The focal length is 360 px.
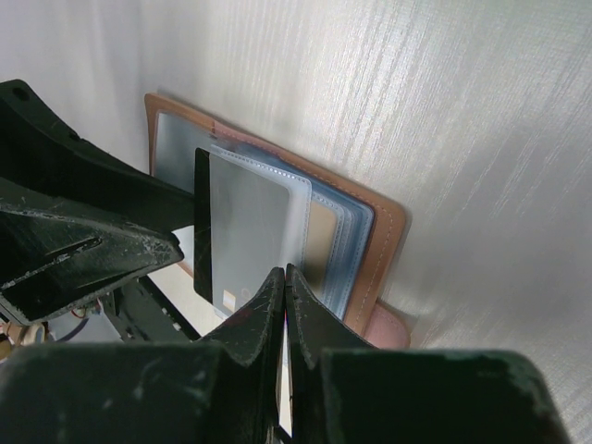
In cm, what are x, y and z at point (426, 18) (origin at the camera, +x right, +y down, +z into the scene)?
(3.6, -5.7, 9.8)

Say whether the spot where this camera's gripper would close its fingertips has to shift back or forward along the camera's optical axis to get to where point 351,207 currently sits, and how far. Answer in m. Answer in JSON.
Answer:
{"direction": "back", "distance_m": 0.020}

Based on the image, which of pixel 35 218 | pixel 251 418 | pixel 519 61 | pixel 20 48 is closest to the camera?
pixel 251 418

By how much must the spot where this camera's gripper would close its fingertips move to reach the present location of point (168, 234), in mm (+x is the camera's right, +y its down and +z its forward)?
(-55, -16, 18)

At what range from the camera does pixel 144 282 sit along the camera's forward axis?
0.315 m

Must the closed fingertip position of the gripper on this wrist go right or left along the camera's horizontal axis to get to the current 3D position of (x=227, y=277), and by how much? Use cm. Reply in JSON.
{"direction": "left", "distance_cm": 3.1}

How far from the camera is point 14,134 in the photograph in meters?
0.184

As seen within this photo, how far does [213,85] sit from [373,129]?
88mm

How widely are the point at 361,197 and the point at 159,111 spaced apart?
0.135 m

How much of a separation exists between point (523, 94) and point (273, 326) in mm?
84

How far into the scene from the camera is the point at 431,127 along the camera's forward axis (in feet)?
0.349

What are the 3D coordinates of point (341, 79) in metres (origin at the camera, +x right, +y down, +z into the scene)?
(0.015, -0.049, 0.122)

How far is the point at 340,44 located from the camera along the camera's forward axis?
0.118 metres

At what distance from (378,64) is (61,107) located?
1.063ft

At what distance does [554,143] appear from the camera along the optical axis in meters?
0.087

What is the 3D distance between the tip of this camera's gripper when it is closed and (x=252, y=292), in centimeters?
3.3

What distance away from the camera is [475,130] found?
9.9cm

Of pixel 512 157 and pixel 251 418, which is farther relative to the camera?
pixel 512 157

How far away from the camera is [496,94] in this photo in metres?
0.093

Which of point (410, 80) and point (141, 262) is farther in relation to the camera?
point (141, 262)

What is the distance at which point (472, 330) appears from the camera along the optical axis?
117mm

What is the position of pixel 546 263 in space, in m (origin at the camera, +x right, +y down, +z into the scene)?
(0.067, 0.010, 0.096)

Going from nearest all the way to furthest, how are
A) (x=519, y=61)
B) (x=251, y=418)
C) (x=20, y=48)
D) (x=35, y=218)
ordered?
(x=251, y=418)
(x=519, y=61)
(x=35, y=218)
(x=20, y=48)

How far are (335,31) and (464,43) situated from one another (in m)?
0.043

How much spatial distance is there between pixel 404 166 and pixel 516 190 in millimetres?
33

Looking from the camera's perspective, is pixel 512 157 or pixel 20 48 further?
pixel 20 48

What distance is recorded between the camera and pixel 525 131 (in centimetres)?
9.1
